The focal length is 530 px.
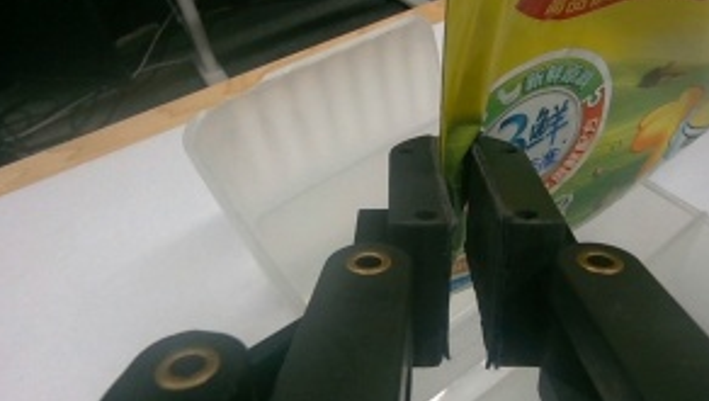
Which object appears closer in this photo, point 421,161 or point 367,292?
point 367,292

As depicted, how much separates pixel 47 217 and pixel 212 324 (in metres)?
0.140

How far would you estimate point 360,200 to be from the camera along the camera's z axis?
24.3cm

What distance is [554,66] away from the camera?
112mm

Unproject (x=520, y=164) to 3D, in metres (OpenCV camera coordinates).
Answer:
(0.032, -0.007, 0.098)

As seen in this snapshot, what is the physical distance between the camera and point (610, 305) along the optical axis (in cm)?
6.2

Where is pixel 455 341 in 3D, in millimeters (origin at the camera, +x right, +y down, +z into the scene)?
(43, 59, 218)

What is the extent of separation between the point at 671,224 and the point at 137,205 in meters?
0.290

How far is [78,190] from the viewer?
0.335m

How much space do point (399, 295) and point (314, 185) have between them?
0.184 m

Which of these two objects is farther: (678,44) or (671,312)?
(678,44)

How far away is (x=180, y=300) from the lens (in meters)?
0.262

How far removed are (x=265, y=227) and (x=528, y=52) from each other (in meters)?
0.162

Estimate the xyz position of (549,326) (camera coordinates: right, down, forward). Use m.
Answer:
(0.030, 0.020, 0.079)

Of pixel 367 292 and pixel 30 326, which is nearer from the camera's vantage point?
pixel 367 292

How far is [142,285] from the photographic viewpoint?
27.2 cm

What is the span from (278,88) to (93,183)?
0.176 metres

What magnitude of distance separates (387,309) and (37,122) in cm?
184.5

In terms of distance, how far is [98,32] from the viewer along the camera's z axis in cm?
155.6

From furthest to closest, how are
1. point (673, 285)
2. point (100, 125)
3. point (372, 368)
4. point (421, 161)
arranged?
1. point (100, 125)
2. point (673, 285)
3. point (421, 161)
4. point (372, 368)

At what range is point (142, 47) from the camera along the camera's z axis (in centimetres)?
173.8

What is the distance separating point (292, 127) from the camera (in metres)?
0.232

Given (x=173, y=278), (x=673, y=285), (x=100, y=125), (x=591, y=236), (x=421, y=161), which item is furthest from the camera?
(x=100, y=125)
